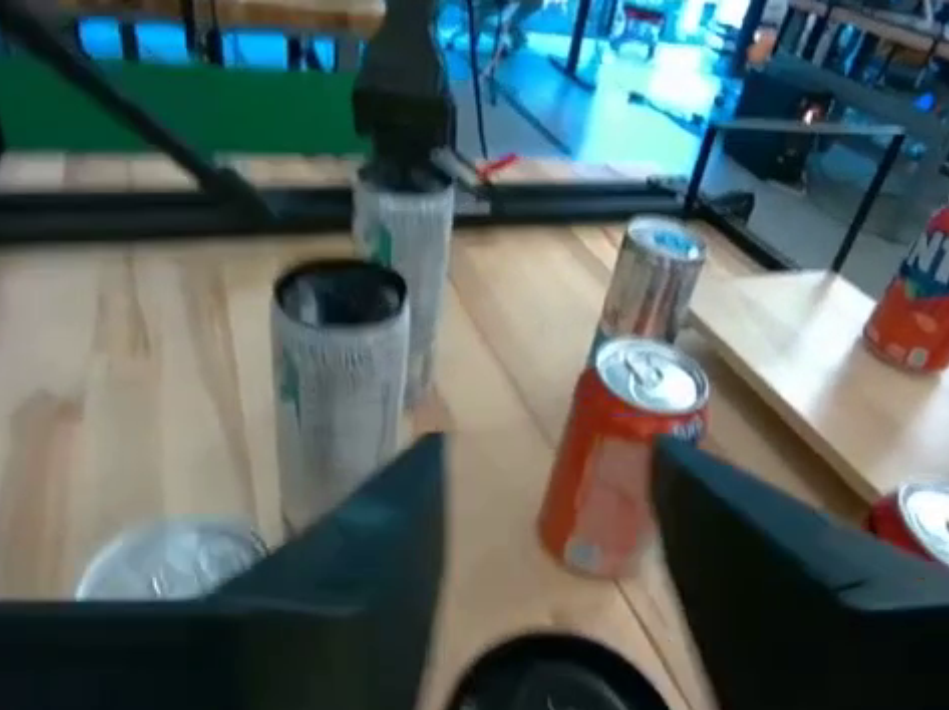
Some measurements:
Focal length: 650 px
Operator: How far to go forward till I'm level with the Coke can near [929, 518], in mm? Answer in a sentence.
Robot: The forward distance from the fingertips along the tool axis to the Coke can near [929, 518] is 123 mm.
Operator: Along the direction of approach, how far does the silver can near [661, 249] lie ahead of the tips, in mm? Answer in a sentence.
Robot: The axial distance from the jaws to the silver can near [661, 249] is 294 mm.
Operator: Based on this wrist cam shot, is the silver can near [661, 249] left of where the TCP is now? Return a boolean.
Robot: false
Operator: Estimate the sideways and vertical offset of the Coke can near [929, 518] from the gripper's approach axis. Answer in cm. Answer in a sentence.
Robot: The in-plane displacement from the gripper axis to the Coke can near [929, 518] amounts to 16.0 cm right and 9.7 cm down.
